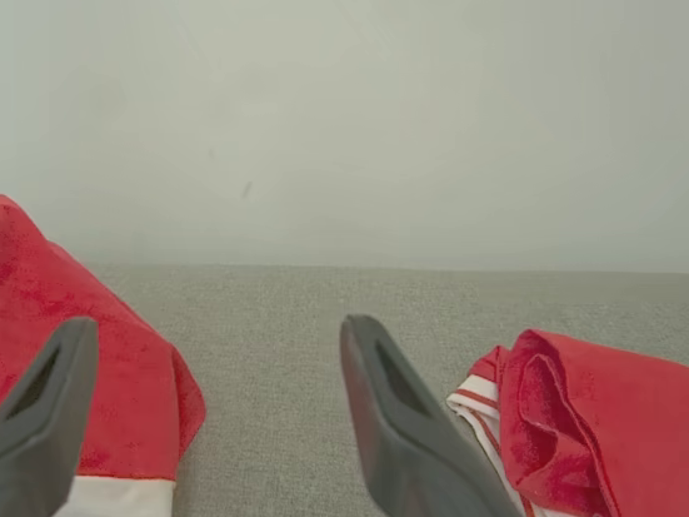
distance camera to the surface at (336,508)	0.266 metres.
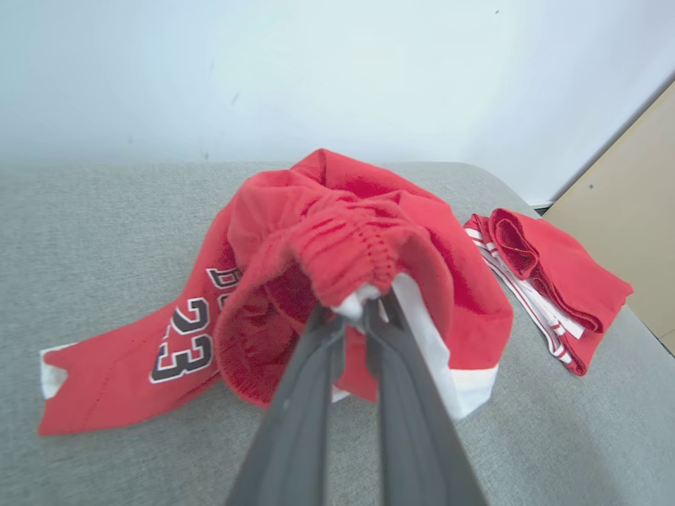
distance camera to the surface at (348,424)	0.200 metres.
